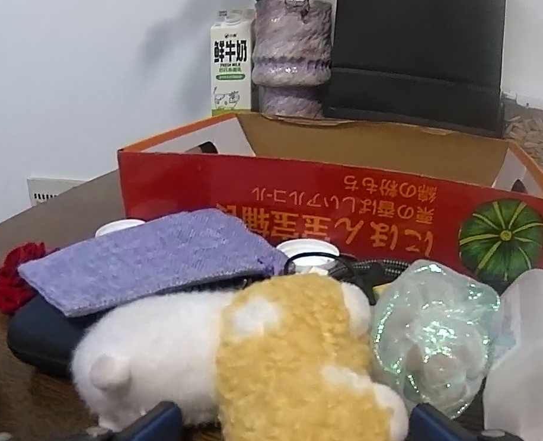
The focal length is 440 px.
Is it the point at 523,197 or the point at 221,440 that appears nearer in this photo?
the point at 221,440

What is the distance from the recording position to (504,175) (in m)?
0.416

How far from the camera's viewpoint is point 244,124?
53.8cm

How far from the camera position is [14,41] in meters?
1.097

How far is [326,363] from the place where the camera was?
136 mm

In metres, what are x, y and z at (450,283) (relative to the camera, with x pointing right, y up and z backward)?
(0.070, -0.023, -0.162)

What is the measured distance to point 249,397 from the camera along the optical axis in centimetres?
13.2

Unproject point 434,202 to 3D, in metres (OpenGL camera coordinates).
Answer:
(0.104, 0.014, -0.271)

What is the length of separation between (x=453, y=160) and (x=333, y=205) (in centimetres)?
23.9

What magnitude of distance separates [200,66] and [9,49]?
0.736 meters

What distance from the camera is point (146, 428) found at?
102 mm

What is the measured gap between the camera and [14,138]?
1.224 metres

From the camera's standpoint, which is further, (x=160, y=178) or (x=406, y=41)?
(x=406, y=41)

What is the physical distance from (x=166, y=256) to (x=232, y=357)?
0.365 ft

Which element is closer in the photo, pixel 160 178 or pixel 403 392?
pixel 403 392

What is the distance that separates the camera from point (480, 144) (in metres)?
0.447

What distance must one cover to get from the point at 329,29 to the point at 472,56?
0.772 feet
